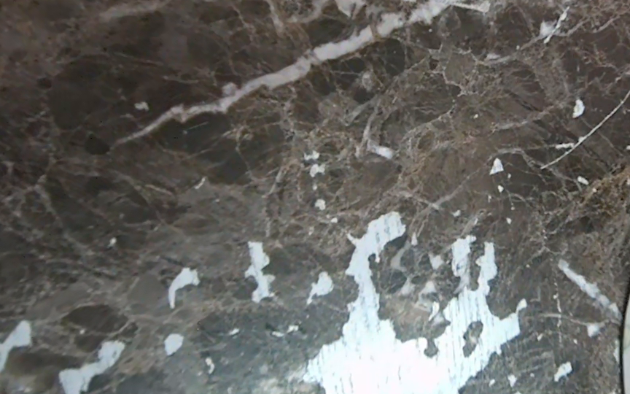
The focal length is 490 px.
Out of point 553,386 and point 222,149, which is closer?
point 222,149

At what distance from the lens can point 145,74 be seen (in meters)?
0.168

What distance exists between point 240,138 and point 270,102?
15 millimetres

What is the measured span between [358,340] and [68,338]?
0.094m

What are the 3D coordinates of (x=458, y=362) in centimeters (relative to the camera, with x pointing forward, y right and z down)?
(21.1, 6.3, 6.7)

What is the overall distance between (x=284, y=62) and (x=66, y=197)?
7.6 cm

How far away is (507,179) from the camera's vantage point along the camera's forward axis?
0.205 metres

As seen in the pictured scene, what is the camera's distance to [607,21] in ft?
0.676

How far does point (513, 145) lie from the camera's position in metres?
0.203

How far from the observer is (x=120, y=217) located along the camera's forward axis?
6.82 inches

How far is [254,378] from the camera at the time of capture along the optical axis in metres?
0.191

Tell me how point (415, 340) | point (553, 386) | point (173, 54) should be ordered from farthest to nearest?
point (553, 386)
point (415, 340)
point (173, 54)

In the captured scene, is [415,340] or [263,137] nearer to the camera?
[263,137]

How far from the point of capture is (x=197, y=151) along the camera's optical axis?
175 millimetres

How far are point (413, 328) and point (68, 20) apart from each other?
0.511 feet

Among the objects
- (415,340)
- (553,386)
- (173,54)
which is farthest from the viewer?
(553,386)

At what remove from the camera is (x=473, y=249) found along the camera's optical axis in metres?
0.205

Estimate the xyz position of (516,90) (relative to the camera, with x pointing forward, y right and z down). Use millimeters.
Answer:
(200, 88, -44)

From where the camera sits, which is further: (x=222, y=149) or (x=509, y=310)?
(x=509, y=310)

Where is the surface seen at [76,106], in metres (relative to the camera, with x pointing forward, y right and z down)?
(0.166, -0.069, -0.026)

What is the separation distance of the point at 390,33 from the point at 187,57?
7.2 centimetres

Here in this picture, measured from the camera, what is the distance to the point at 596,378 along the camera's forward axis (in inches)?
9.16

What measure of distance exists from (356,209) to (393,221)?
0.054ft
